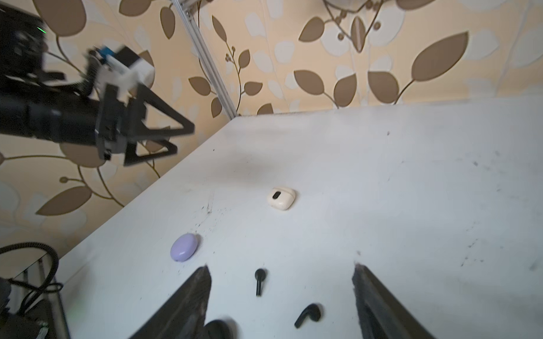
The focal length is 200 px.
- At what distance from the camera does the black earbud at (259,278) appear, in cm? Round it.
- ~28 centimeters.
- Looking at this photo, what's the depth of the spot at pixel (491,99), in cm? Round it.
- ~39 centimeters.
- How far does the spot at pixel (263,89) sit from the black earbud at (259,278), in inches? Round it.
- ~26 inches.
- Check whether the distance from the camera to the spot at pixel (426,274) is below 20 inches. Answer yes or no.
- Yes.
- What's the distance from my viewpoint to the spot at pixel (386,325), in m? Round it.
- ~0.07 meters.
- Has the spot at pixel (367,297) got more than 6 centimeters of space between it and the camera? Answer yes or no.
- Yes.
